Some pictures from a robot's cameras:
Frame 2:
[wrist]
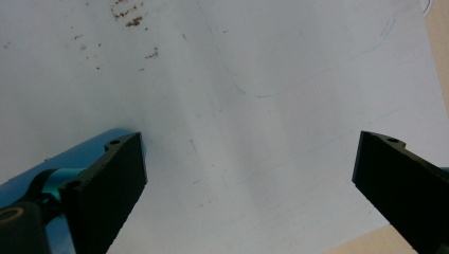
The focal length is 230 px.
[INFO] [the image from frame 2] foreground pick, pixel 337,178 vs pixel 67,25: pixel 67,25
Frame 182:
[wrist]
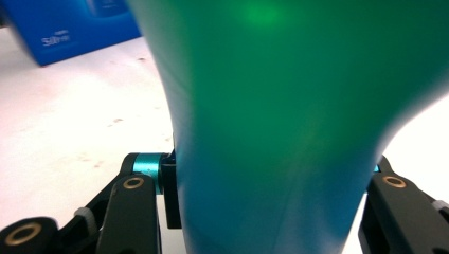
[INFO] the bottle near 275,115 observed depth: 5.1cm
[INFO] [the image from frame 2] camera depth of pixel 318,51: 23.2cm
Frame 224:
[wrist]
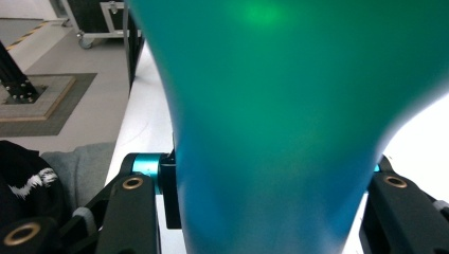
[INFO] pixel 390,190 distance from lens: 6.6cm
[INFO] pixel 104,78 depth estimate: 157.0cm
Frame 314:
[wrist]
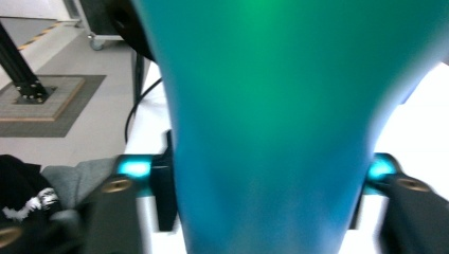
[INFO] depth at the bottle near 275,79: 4.6cm
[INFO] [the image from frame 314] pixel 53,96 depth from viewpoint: 140.8cm
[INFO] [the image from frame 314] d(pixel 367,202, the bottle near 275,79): 5.7cm
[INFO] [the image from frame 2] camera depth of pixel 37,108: 22.6cm
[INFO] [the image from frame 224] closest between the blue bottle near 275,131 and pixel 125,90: the blue bottle near 275,131
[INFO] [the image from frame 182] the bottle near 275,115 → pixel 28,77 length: 39.8cm
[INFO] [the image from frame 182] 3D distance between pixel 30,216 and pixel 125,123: 11.0cm
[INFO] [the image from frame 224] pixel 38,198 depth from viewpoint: 28.4cm
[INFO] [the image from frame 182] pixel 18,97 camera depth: 28.1cm
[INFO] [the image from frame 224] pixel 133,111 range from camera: 30.2cm
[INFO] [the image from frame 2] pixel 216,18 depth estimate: 22.1cm
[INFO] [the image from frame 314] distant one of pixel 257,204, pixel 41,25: pixel 41,25
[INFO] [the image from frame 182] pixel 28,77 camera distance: 31.9cm
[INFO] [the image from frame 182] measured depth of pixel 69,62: 34.9cm
